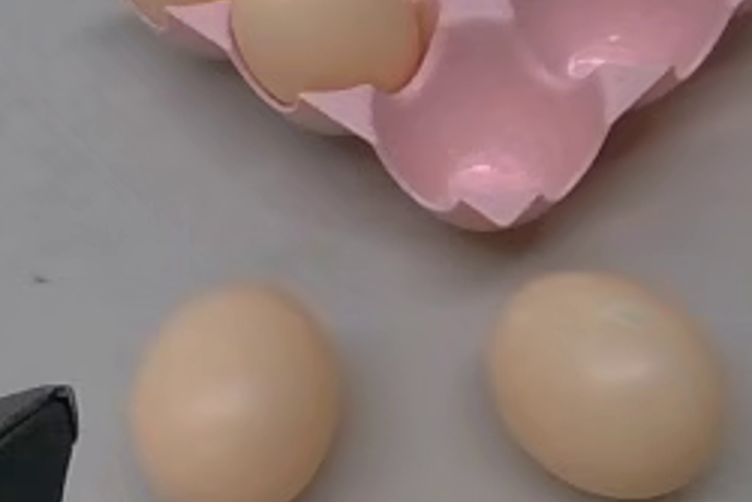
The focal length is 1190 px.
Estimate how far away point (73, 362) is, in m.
0.25
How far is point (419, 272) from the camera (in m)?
0.26
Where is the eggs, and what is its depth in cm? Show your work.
Position in the image: (236, 401)
Endpoints: (130, 405), (341, 405)
Apparent span = 341 - 130 = 211 px
True span ≈ 3.9 cm
Distance from the camera = focal length * true span / apparent span = 1190 * 3.9 / 211 = 22.0 cm
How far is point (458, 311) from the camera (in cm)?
25.1
